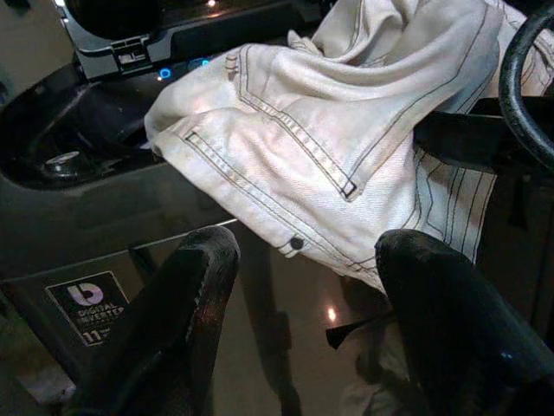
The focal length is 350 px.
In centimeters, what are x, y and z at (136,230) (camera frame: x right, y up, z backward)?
(-9.6, -1.5, -23.6)

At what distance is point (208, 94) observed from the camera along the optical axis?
23.8cm

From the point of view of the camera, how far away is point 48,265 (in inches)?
9.40

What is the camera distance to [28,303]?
249 mm

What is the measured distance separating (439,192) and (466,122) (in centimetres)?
5.7

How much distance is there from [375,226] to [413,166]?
40mm

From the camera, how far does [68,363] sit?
281 mm

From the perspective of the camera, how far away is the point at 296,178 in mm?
196

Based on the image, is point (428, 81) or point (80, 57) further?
point (80, 57)

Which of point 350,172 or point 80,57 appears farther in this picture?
point 80,57

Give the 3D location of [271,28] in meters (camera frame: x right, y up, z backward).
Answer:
(-0.012, 0.276, -0.541)

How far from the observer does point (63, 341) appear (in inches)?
10.66

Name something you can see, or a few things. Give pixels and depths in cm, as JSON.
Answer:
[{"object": "sticker", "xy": [86, 302], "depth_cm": 25.7}]

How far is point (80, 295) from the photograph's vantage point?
25.3cm

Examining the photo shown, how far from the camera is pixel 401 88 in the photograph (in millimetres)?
192

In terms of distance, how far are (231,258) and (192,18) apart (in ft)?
1.705

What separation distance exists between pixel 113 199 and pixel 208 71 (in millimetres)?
108

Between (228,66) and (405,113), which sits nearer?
(405,113)
